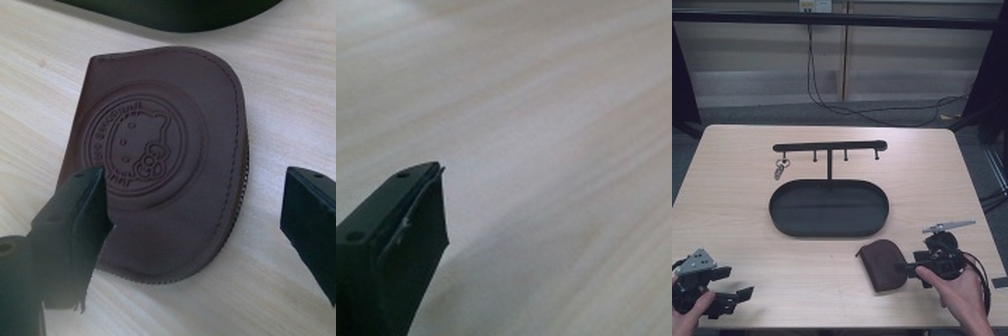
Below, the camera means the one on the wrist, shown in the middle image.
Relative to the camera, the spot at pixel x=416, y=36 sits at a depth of 177mm.
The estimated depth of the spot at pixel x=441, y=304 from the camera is 129mm.
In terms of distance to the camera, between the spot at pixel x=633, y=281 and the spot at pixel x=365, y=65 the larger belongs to the spot at pixel x=365, y=65.
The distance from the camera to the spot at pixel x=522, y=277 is 136mm.
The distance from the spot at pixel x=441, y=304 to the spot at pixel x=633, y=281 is 68mm.
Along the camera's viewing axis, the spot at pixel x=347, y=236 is 71mm out.
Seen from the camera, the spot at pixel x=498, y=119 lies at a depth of 163mm.
